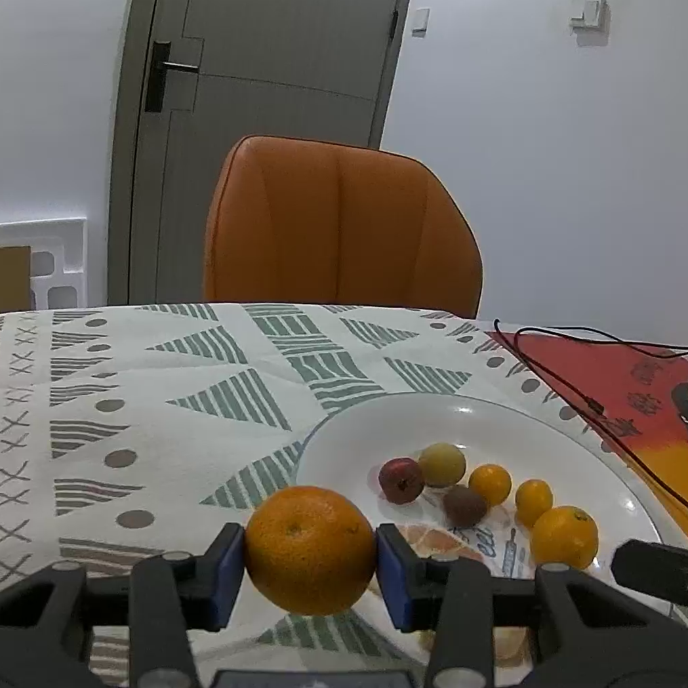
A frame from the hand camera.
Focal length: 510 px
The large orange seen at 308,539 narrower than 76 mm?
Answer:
Yes
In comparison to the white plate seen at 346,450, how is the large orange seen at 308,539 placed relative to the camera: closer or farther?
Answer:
Closer
